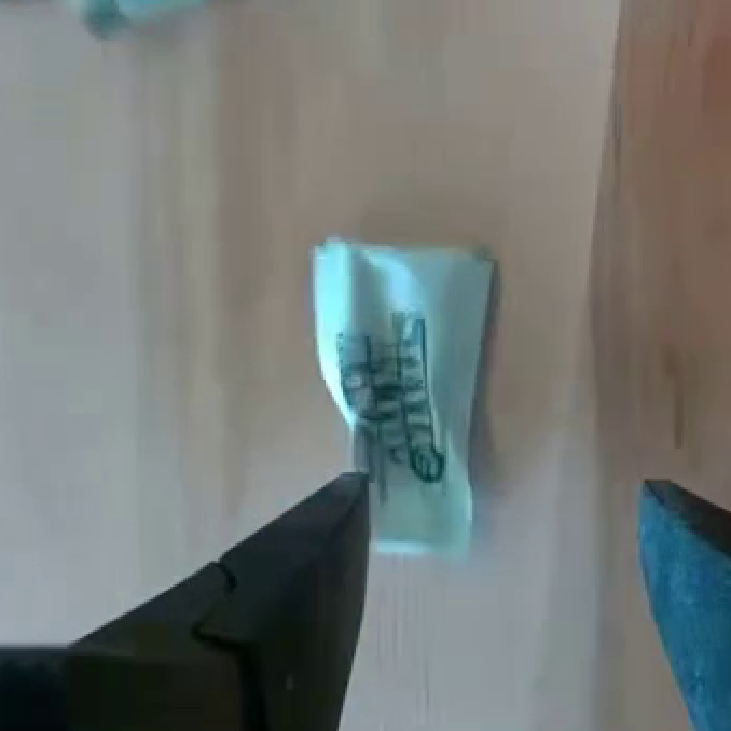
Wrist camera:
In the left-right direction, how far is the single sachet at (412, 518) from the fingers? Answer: 1.8 centimeters to the left
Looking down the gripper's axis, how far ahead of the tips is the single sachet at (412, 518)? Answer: 2.9 centimeters
